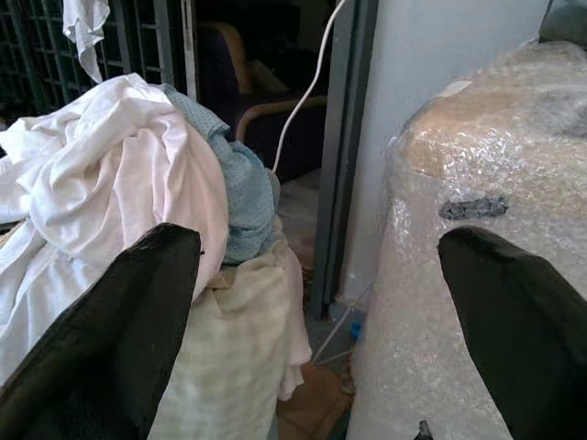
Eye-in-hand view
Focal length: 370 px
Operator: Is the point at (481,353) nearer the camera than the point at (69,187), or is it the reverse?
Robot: The point at (481,353)
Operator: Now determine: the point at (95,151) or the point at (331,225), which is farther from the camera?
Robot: The point at (331,225)
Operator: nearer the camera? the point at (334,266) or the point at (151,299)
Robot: The point at (151,299)
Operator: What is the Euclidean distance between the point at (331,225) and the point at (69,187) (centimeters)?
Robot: About 73.4 cm
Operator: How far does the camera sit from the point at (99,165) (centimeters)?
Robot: About 32.0 cm
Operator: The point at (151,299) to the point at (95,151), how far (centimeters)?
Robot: About 29.3 cm
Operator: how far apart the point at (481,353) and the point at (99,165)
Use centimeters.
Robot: About 32.5 cm
